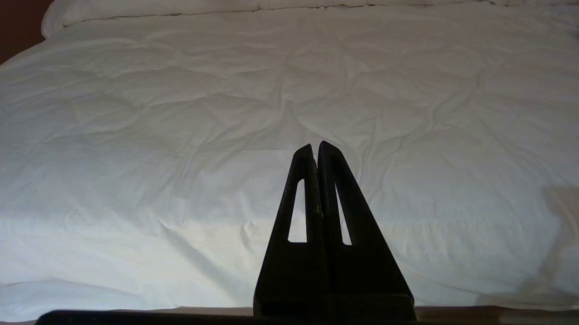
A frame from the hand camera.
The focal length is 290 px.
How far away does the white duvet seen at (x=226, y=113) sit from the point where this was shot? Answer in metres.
About 0.603 metres.

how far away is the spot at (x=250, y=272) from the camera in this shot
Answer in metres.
About 0.486 metres.

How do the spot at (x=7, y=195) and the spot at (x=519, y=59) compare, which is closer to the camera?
The spot at (x=7, y=195).

